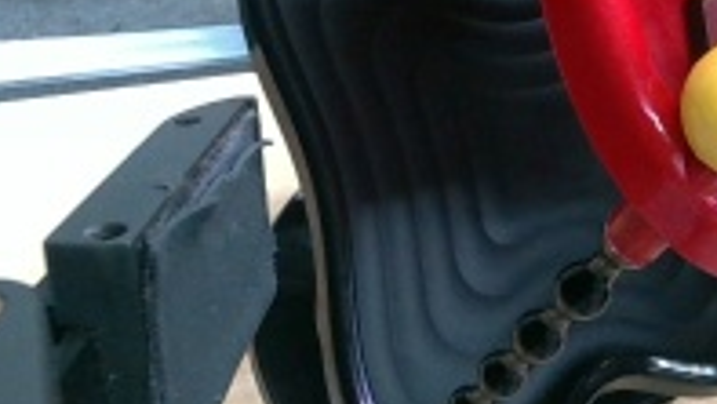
- farther from viewpoint point <376, 209> vs point <686, 27>: Point <376, 209>.
- sensor-to-black tray at pixel <427, 180> distance: 38.8cm.
- the black tray at pixel <427, 180> / point <347, 114> distance: 5.2cm.
